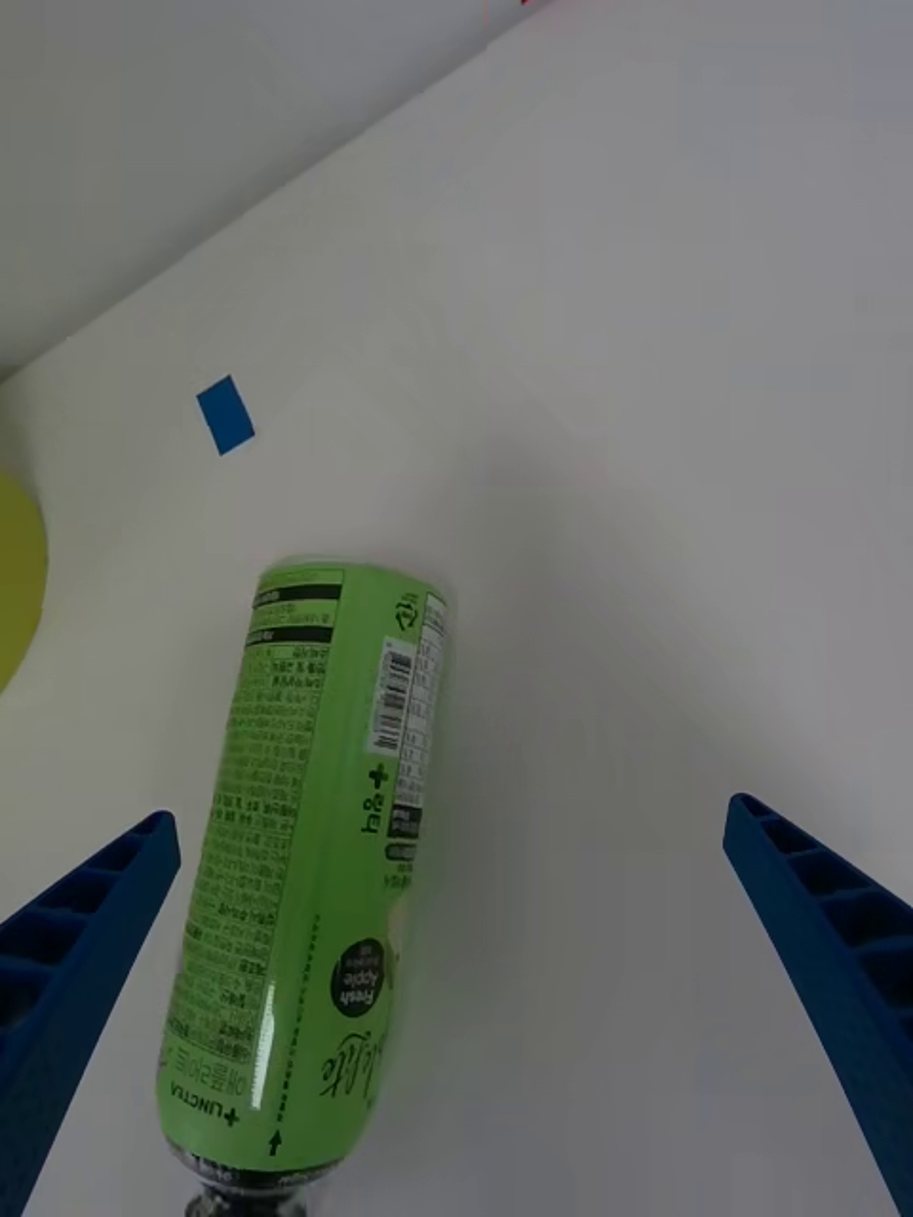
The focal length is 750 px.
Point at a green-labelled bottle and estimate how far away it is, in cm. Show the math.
Position in the image: (314, 866)
Edges: (196, 875), (403, 914)
Apparent size = sqrt((403 - 196)**2 + (914 - 875)**2) = 211 px
Actual size ~ 6.0 cm
Depth = focal length * actual size / apparent size = 750 * 6.0 / 211 = 21.3 cm
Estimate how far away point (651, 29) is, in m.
0.330
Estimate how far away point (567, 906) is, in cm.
23.4
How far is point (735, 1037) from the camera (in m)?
0.211
